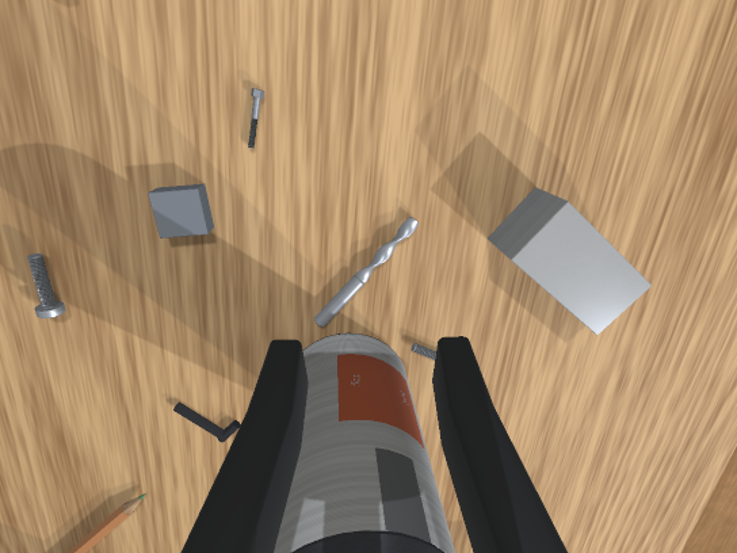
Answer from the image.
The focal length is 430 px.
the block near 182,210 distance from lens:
19 cm
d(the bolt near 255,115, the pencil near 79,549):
28 cm
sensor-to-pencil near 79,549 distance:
26 cm
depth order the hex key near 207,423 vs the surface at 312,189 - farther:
The hex key near 207,423
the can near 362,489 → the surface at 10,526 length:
26 cm
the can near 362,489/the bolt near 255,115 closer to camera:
The can
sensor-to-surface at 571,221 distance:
18 cm
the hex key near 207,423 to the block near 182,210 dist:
12 cm
